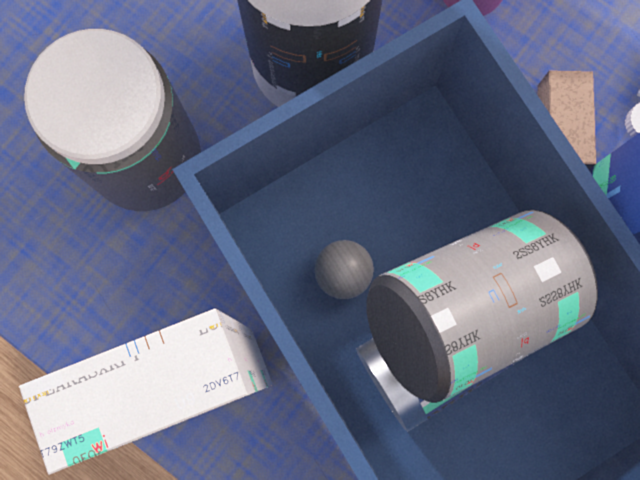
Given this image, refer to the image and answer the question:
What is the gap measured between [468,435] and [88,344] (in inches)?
10.57

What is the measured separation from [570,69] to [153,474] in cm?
88.5

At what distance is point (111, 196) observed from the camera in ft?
1.696

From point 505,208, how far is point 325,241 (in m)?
0.130

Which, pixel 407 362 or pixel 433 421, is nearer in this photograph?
pixel 407 362

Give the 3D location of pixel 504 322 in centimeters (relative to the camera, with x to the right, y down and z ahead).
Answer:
(9.5, 4.2, 40.7)

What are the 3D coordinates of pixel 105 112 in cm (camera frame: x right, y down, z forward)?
(-11.7, -7.0, 43.4)

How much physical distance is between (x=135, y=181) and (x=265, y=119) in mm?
92

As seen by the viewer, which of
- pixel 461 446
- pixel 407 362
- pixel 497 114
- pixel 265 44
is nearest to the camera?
pixel 407 362

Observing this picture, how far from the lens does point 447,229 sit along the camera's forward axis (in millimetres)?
561

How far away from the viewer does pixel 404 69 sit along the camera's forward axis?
1.623ft

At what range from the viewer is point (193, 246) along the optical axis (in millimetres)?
562

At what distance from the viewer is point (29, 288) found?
557 mm

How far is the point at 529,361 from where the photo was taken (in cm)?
54.7

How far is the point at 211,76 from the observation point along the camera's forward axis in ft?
1.909

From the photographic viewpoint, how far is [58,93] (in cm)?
43.6

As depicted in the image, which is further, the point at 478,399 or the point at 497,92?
the point at 478,399
